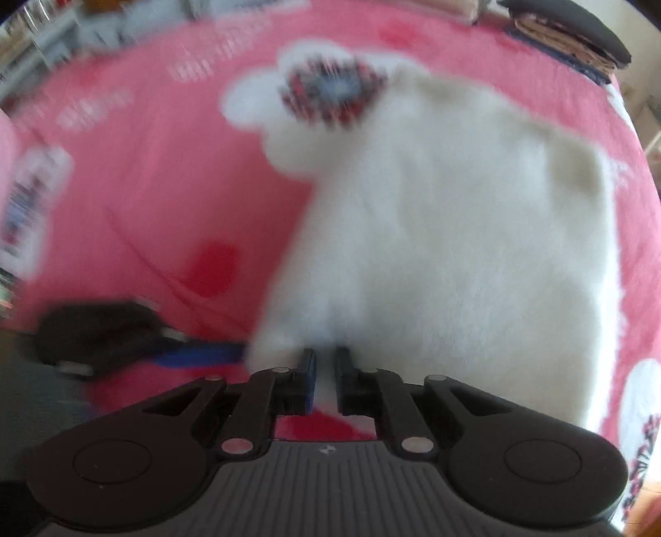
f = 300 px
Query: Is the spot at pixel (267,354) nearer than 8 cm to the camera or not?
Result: No.
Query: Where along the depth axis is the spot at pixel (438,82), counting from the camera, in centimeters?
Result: 19.9 cm.
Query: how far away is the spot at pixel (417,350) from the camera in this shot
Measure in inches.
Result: 4.9 in.
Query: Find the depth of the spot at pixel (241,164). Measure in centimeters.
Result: 24.9 cm.
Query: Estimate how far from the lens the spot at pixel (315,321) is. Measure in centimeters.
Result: 13.9 cm.
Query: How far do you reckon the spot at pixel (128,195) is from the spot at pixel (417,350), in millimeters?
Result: 284 mm.
